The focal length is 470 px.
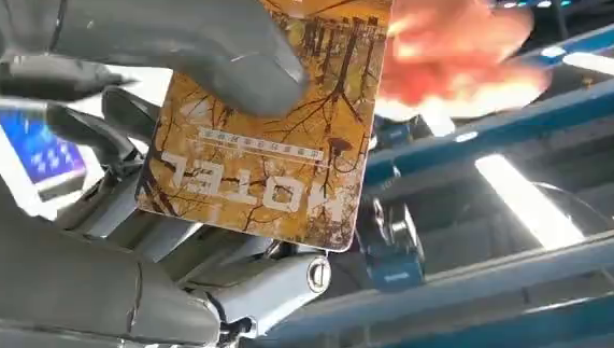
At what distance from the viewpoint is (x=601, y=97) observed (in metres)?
3.691

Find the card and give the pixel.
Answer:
(332, 129)

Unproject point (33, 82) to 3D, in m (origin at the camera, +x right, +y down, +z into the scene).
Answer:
(-0.718, -0.240, 1.183)

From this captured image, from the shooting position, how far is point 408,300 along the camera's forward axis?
2348 millimetres

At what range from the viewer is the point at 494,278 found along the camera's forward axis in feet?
7.527

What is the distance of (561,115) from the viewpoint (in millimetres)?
3772

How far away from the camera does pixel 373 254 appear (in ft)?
7.321

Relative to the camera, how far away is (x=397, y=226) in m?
2.179

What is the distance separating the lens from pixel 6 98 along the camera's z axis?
1149 millimetres

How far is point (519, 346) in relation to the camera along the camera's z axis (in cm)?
212.7

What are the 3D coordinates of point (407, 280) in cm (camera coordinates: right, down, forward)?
(46.9, 50.1, 222.7)
